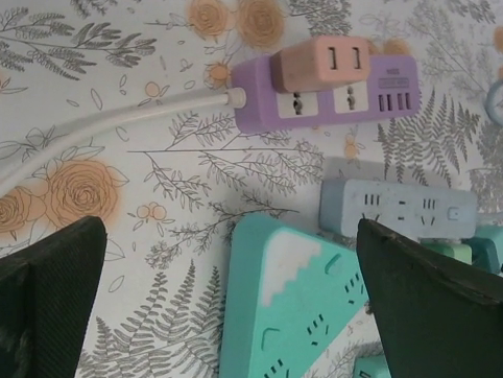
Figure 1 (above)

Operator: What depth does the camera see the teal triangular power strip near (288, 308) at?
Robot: 266 mm.
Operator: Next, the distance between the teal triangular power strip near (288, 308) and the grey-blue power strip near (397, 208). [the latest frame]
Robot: 132 mm.
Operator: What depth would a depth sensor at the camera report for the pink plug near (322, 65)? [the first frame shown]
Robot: 223 mm.
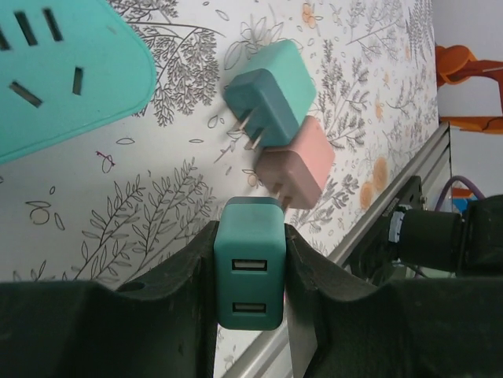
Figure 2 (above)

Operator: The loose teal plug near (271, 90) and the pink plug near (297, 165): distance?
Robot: 44 mm.
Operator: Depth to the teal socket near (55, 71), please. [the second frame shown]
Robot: 82 mm.
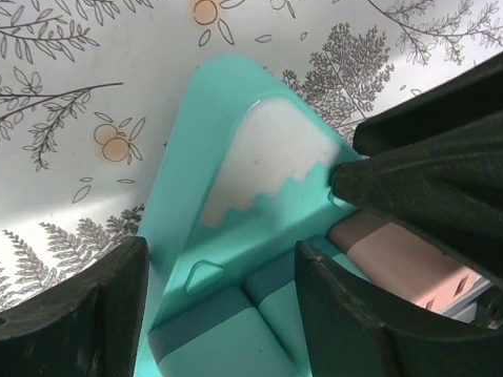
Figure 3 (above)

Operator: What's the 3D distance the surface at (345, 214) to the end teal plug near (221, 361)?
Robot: 78 mm.
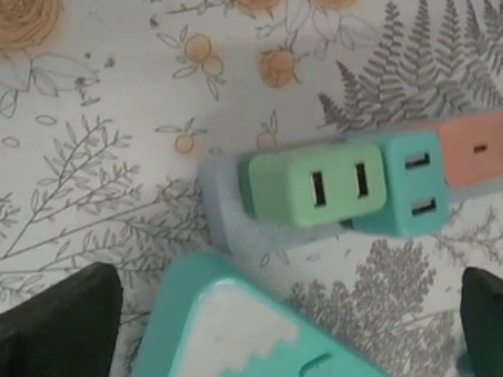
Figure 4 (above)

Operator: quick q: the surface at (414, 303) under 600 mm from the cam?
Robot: Yep.
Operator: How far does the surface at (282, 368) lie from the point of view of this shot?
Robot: 241 mm.
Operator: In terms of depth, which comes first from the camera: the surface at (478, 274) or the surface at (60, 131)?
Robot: The surface at (478, 274).
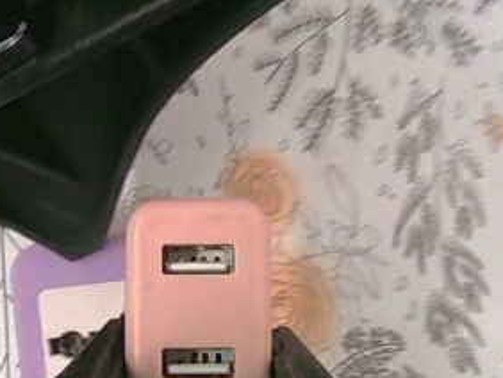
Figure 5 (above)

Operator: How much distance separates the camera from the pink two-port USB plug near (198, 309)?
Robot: 120 mm.
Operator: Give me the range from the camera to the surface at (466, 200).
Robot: 268 mm.
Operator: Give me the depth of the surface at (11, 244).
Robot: 230 mm.
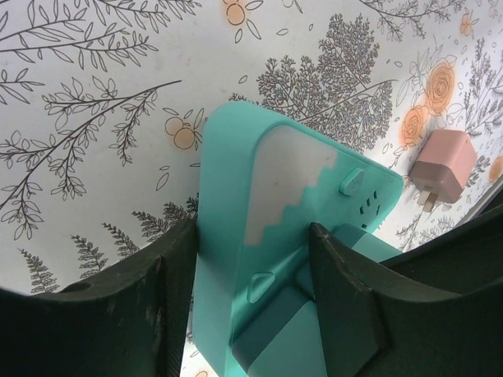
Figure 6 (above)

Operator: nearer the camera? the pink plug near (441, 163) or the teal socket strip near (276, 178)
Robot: The teal socket strip.
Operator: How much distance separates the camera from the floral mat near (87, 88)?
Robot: 122 mm.
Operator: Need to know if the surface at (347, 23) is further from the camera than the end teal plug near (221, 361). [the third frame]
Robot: Yep.
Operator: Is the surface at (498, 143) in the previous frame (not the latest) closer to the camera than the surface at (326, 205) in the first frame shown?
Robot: Yep.
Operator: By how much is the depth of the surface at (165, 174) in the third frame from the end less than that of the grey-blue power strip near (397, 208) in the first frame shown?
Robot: 75 mm.
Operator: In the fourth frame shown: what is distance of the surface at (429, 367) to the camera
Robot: 323 mm.
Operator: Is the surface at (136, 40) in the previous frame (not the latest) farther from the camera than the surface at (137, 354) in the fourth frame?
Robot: Nope.
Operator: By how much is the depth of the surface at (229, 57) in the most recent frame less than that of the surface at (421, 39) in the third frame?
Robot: 62 mm.
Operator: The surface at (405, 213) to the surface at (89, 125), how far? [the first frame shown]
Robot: 253 mm.
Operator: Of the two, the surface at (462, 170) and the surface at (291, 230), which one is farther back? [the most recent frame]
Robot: The surface at (462, 170).
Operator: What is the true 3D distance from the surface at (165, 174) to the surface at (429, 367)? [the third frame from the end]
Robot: 181 mm.
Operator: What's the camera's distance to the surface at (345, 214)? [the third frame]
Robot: 176 mm.
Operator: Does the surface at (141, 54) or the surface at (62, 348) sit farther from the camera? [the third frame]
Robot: The surface at (141, 54).
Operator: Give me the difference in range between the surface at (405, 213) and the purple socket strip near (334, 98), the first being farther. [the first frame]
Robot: 52 mm.
